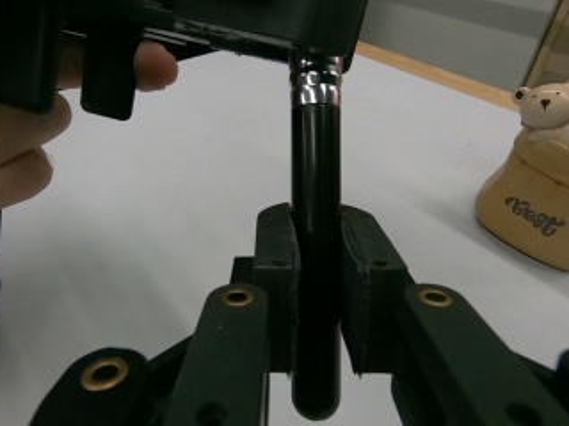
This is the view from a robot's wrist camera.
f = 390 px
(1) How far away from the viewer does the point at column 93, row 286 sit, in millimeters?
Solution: around 229 millimeters
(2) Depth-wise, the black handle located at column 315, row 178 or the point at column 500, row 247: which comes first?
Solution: the black handle located at column 315, row 178
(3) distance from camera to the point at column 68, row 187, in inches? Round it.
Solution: around 12 inches
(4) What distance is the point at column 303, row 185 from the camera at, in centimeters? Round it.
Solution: around 8 centimeters
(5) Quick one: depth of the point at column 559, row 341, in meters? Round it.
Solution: around 0.21 meters
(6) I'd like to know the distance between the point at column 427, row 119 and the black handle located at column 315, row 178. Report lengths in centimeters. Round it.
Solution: around 36 centimeters
